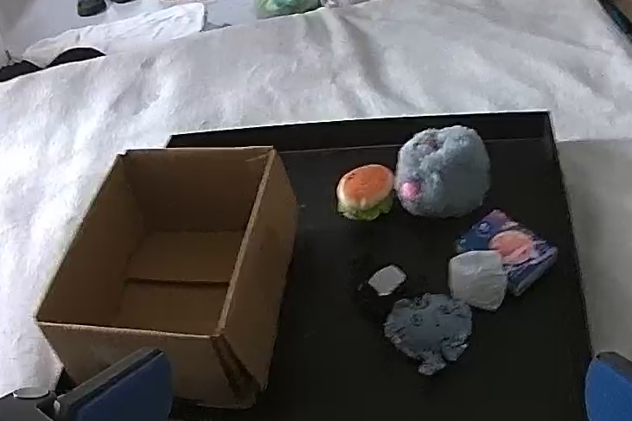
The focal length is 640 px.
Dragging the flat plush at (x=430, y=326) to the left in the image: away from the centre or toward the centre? toward the centre
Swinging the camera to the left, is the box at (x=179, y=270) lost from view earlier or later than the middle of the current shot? later
